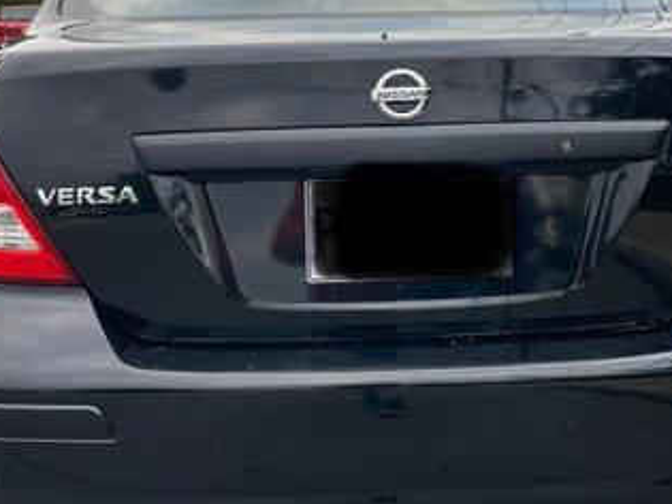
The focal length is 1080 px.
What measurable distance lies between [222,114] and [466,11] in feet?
2.20

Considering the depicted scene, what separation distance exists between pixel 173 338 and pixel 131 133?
35 centimetres

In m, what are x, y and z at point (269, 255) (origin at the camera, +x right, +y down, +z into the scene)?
(-0.11, 0.00, 1.83)

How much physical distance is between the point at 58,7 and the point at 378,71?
0.95 metres

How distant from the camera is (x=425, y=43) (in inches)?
73.0

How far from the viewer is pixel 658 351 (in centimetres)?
182

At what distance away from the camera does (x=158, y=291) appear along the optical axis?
1.86 metres

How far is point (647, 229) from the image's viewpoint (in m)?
1.82

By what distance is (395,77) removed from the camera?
1806 mm

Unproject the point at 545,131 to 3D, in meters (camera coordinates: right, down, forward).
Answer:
(0.35, -0.20, 1.79)

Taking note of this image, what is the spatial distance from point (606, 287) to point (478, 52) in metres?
0.46

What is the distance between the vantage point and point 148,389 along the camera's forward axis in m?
1.83

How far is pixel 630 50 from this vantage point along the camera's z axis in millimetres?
1853

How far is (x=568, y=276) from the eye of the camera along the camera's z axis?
1824 millimetres

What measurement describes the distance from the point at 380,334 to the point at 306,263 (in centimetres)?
17

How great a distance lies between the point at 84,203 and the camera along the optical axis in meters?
1.87

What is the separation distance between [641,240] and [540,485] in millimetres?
451

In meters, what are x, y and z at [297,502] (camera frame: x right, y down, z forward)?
(-0.06, 0.42, 1.85)
